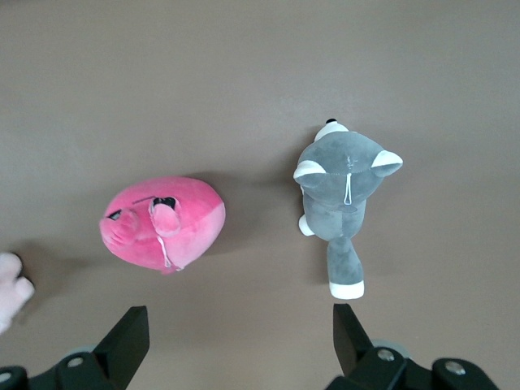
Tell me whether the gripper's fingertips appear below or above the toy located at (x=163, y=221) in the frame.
below

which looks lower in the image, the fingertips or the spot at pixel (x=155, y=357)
the spot at pixel (x=155, y=357)

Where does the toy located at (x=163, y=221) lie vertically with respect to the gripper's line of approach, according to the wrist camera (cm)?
up: 0.3 centimetres

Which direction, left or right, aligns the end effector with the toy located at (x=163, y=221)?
left

